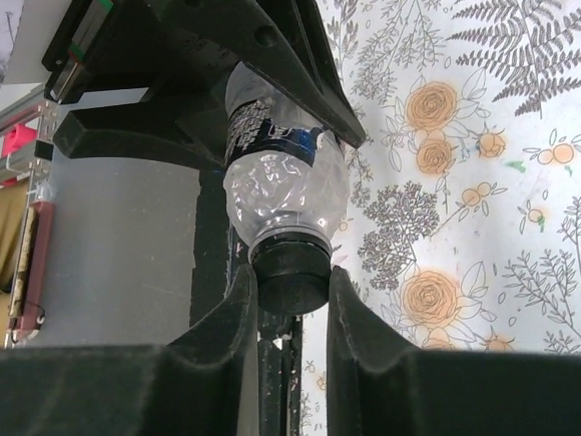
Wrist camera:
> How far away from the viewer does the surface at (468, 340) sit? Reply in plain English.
The depth is 10.1 inches.
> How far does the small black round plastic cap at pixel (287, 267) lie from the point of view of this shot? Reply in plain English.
It's roughly 5.3 inches from the lens.
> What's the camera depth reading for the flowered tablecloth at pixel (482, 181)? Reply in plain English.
About 10.6 inches.
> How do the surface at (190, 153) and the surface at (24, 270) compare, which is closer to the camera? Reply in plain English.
It looks like the surface at (190, 153) is nearer.
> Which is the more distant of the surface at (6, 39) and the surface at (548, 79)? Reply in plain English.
The surface at (548, 79) is farther.
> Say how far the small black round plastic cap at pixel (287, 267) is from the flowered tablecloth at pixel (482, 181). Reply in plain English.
Approximately 7.7 inches.
